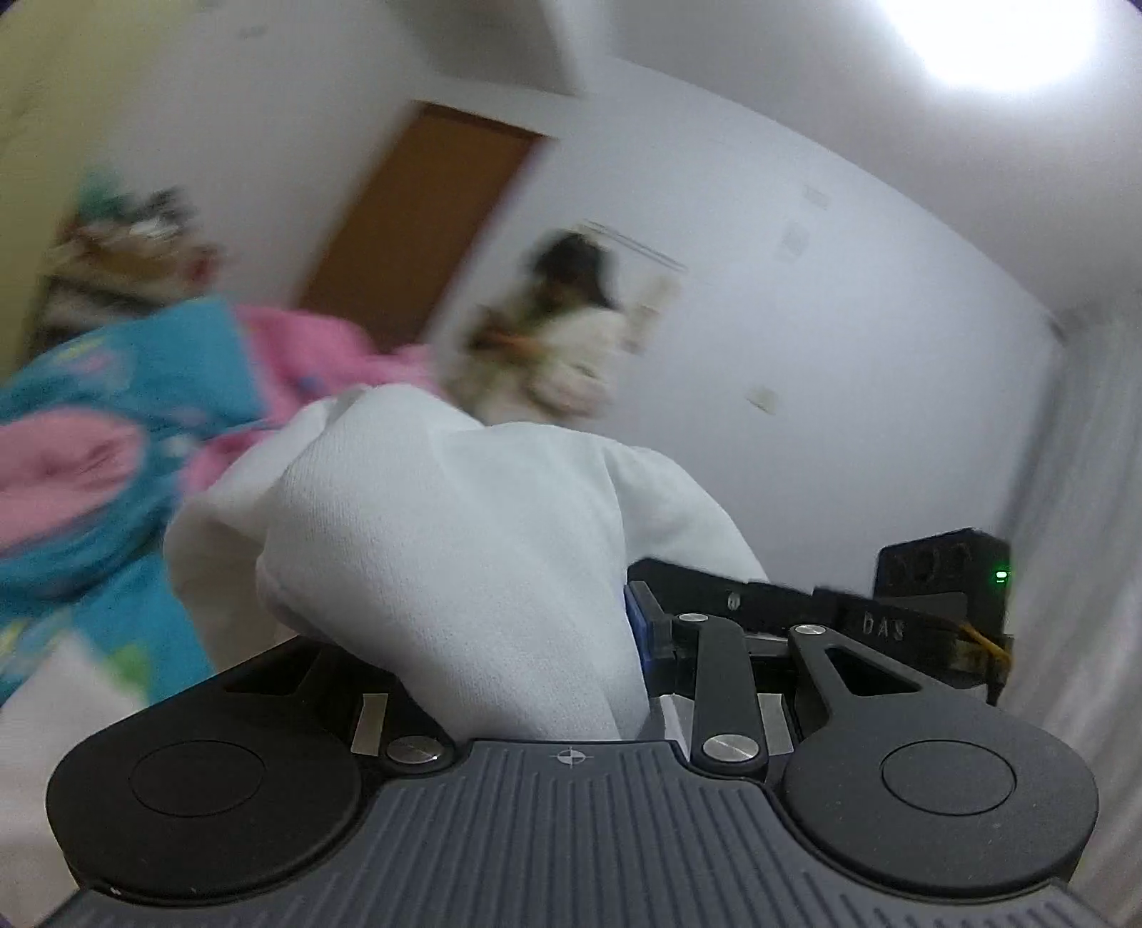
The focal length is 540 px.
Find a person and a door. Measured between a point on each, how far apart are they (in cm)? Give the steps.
Person: pixel (557, 343), depth ≈ 152.1 cm
Door: pixel (422, 215), depth ≈ 225.0 cm
Difference in the image plane ≈ 110.7 cm
Depth difference = 225.0 − 152.1 = 72.9 cm
Distance = √(difference in the image plane² + depth difference²) = √(110.7² + 72.9²) = 132.5 cm
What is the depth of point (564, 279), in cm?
147.3
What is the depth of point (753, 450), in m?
2.083
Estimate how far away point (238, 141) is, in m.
1.464
